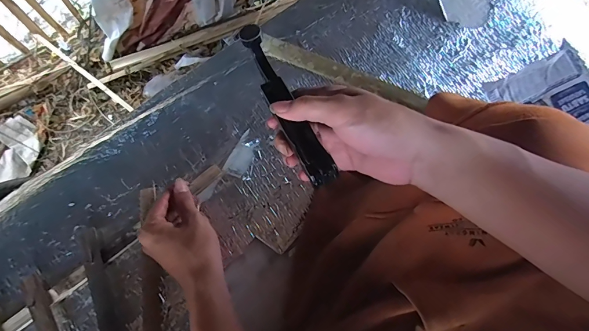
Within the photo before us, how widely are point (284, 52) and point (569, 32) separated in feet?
1.475

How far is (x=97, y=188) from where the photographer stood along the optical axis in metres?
0.432

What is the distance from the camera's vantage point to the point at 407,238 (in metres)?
0.333

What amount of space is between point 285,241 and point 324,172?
0.206 meters

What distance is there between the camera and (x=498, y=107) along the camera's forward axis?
0.345 metres

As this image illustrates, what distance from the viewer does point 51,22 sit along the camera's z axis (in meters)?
1.078

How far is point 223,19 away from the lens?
1.111 metres

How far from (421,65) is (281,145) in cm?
32.6

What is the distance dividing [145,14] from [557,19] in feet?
3.383

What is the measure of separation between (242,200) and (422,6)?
0.408 m

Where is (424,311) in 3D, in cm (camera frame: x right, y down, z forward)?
(10.3, 11.6, 28.1)

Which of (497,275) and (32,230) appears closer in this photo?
(497,275)

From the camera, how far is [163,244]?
354 mm

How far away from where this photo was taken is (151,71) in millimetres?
1119

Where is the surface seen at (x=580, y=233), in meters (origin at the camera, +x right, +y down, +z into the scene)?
(0.196, 0.046, 0.244)

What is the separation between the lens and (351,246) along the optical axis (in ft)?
1.239

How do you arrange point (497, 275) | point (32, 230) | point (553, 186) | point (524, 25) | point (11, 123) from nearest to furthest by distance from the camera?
point (553, 186)
point (497, 275)
point (32, 230)
point (524, 25)
point (11, 123)

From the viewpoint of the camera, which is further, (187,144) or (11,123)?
(11,123)

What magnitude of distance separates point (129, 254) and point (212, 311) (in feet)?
0.548

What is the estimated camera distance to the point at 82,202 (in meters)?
0.426

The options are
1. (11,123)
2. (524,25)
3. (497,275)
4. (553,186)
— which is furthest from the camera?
(11,123)

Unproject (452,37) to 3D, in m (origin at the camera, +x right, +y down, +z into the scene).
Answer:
(0.242, -0.199, 0.518)

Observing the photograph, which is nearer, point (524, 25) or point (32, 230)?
point (32, 230)
